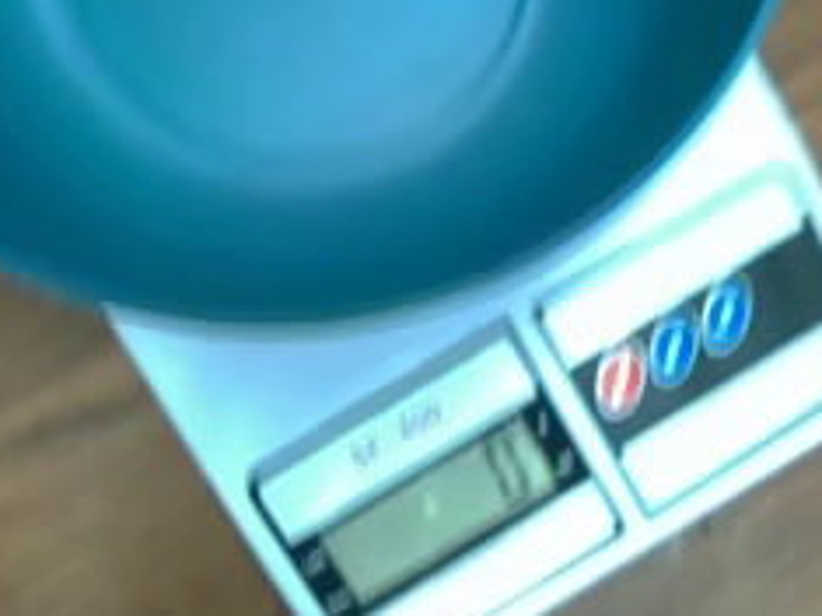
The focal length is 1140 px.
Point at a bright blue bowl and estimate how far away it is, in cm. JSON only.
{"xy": [257, 68], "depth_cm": 23.3}
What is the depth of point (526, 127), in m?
0.228
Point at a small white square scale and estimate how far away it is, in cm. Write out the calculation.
Pixel: (459, 449)
Edge pixels: (235, 519), (821, 177)
Apparent span = √((821 − 235)² + (519 − 177)²) = 678 px
True span ≈ 15.4 cm
Depth = focal length × true span ÷ apparent span = 1140 × 15.4 ÷ 678 = 25.9 cm
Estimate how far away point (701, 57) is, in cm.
18.8
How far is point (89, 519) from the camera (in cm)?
26.4
